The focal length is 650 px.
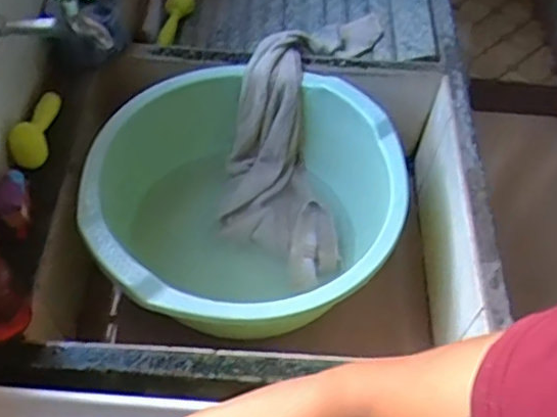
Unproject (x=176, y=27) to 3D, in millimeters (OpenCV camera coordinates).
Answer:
(-172, -305, 1094)

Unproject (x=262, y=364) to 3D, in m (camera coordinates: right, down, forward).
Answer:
(-0.017, 0.160, 0.660)

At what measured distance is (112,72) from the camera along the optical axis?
2.920ft

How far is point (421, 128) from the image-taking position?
3.471 feet

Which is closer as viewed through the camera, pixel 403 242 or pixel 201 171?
pixel 403 242

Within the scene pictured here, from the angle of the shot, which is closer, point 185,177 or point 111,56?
point 111,56

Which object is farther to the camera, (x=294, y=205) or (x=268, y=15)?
(x=268, y=15)

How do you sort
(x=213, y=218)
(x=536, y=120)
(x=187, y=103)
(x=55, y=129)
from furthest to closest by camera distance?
(x=536, y=120)
(x=213, y=218)
(x=187, y=103)
(x=55, y=129)

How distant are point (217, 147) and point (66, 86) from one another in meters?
0.235

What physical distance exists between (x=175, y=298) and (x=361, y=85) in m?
0.405

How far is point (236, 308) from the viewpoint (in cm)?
69.8

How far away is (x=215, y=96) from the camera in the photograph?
92.5 cm

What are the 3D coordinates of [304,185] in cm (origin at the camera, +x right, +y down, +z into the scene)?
(3.8, -3.4, 97.1)

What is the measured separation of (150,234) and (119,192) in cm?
8.6

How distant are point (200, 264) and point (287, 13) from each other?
1.423 feet

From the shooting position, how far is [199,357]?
667mm

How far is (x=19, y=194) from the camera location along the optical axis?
2.345ft

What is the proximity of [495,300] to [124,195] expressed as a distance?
0.584 meters

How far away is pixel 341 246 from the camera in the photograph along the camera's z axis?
936 millimetres

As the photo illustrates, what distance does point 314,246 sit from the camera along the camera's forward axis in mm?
890

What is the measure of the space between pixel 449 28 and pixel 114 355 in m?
0.668

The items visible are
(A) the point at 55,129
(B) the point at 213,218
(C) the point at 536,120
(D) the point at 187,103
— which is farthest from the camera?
(C) the point at 536,120

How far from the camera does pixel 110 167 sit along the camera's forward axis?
39.28 inches
